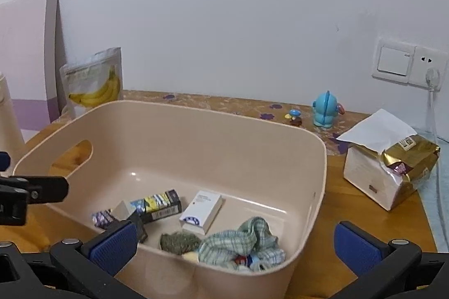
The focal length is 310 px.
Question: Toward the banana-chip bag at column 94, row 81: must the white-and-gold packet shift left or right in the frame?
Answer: left

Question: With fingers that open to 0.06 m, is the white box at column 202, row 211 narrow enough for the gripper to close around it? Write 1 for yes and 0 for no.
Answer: 1

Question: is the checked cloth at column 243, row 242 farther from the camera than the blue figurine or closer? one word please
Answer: closer

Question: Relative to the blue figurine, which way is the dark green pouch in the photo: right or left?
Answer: left

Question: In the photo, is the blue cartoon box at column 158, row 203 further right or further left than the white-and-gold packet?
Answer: left

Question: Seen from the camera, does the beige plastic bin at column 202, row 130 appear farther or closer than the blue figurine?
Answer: closer

